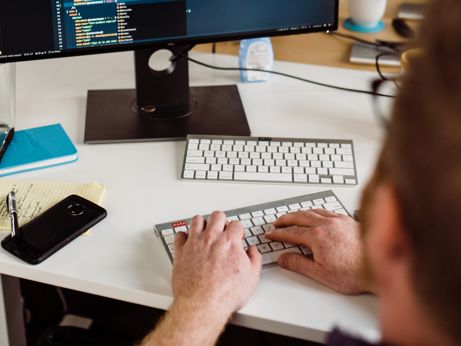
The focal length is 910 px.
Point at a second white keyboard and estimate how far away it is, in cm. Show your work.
Position in the image: (260, 224)
Opposite edges: (161, 240), (345, 210)
Size in pixels = √((345 − 161)² + (240 − 210)²) = 186 px
Actual size ≈ 22.7 cm
Distance = focal length × actual size / size in pixels = 910 × 22.7 / 186 = 111.1 cm
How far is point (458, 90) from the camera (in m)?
0.665
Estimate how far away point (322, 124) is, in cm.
131.7
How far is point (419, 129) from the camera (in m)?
0.683
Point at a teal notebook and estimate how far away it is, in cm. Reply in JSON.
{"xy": [19, 151], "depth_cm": 124.5}
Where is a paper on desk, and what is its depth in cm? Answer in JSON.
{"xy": [25, 197], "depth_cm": 115.8}
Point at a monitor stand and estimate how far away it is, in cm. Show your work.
Position in the image: (163, 108)
Opposite edges: (86, 109), (242, 104)
Size in pixels = √((242 − 86)² + (109 − 104)²) = 156 px
Actual size ≈ 23.0 cm
Distance = focal length × actual size / size in pixels = 910 × 23.0 / 156 = 134.2 cm
